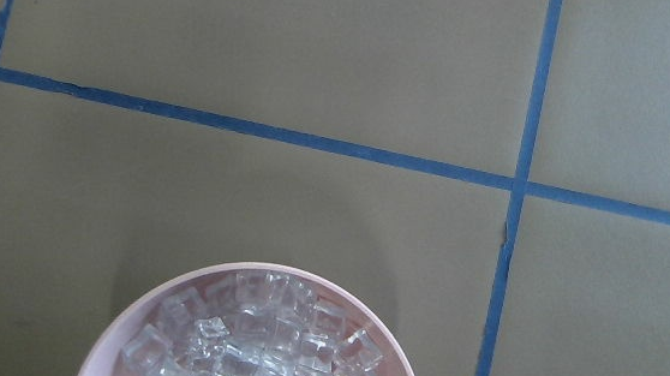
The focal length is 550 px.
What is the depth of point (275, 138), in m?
0.414
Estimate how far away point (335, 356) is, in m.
0.353
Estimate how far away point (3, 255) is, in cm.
40.1
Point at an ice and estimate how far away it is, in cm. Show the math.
Position in the image: (147, 348)
Edge pixels: (133, 337), (156, 362)
Apparent size = √((156 - 133)² + (362 - 337)²) = 34 px
Real size ≈ 2.1 cm
Distance from the camera = focal length · real size / apparent size = 550 · 2.1 / 34 = 34.0 cm
